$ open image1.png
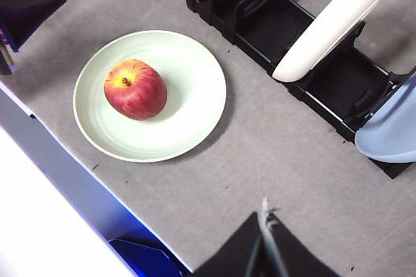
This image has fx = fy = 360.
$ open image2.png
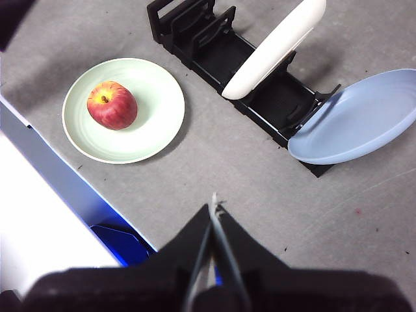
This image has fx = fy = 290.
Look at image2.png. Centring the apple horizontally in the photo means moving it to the right.
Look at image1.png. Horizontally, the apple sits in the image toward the left.
